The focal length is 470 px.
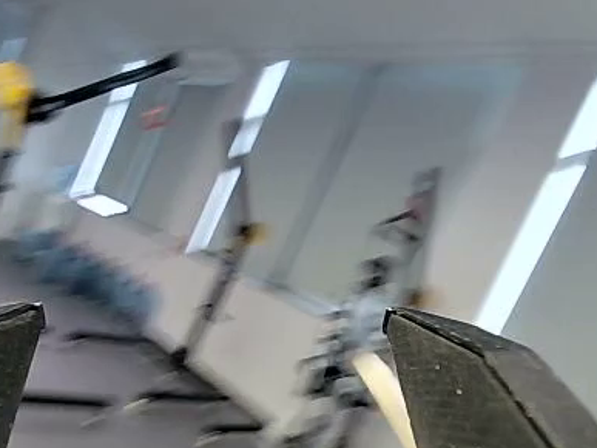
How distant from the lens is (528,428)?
0.061m

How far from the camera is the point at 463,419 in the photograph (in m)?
0.074

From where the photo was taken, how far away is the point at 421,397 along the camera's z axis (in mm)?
87

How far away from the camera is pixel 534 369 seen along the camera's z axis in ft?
0.234

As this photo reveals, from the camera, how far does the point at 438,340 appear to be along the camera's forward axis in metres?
0.084

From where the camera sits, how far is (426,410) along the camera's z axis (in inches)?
3.36
